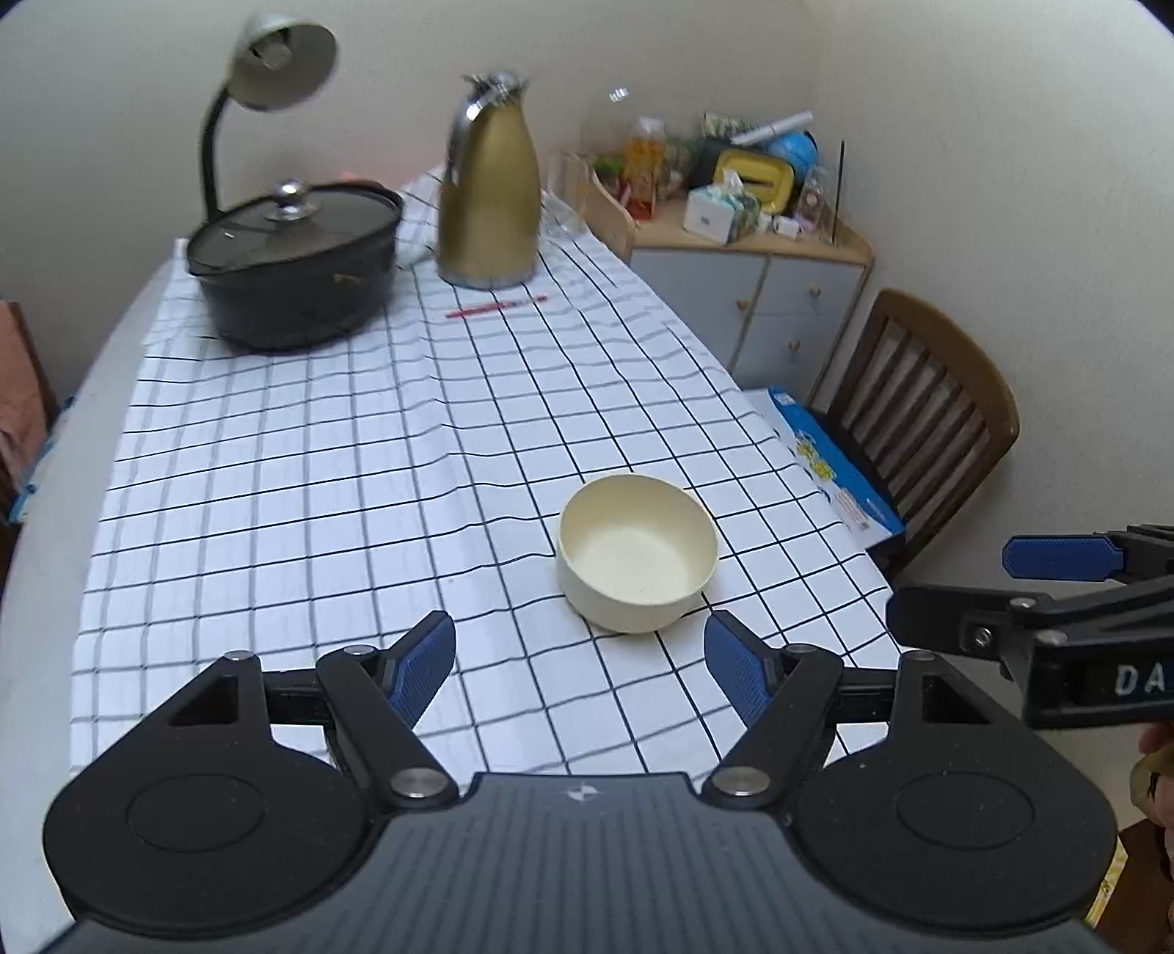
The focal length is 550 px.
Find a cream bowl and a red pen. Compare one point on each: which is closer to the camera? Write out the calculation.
Cream bowl: pixel (636, 553), depth ≈ 41.7 cm
Red pen: pixel (495, 307), depth ≈ 64.6 cm
Depths: 41.7 < 64.6
Closer to the camera: cream bowl
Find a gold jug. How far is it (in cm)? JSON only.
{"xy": [489, 191], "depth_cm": 58.9}
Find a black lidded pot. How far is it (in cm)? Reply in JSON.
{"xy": [293, 271], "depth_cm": 45.1}
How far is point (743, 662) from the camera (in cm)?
11.0
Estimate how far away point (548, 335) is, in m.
0.62
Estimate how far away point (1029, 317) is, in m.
0.69
